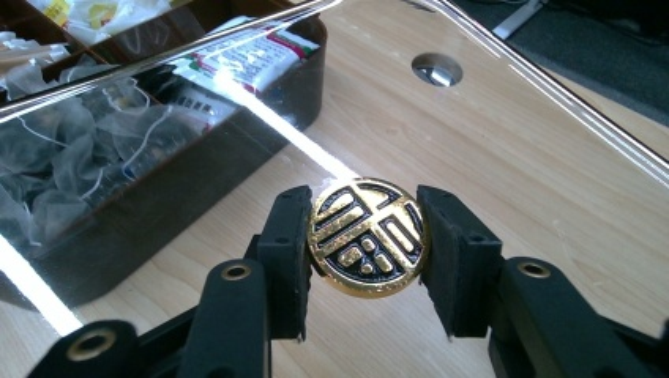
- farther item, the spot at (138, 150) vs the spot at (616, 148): The spot at (616, 148)
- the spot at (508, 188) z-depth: 0.259 metres
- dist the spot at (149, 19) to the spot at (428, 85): 0.235 metres
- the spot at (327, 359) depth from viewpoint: 0.186 metres
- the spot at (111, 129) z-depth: 0.191 metres
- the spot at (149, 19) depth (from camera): 0.252 metres
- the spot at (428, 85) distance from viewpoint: 0.316 metres
